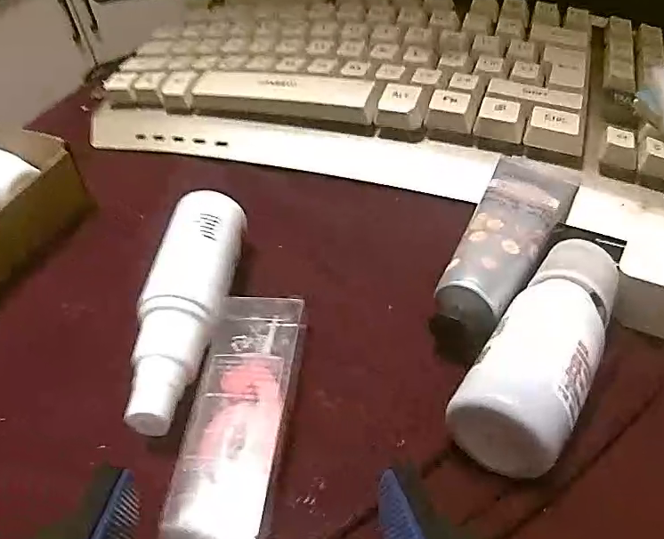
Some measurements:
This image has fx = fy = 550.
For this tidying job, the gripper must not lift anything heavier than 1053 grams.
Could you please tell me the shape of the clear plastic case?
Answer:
A long rectangle
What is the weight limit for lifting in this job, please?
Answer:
1053 grams
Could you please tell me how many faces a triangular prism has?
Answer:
A triangular prism has five faces.
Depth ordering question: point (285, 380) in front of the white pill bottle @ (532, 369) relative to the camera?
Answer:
No
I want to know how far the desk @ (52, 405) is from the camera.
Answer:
18.3 centimetres
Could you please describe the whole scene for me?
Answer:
A beige keyboard sits at the back of a dark red surface, with two white bottles, a grey tube and a clear plastic case in front of it. Part of a brown box shows at the left edge. Two blue and black gripper tips are visible at the bottom.
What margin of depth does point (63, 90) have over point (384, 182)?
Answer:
84.3 centimetres
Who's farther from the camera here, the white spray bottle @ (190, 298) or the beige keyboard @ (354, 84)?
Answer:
The beige keyboard
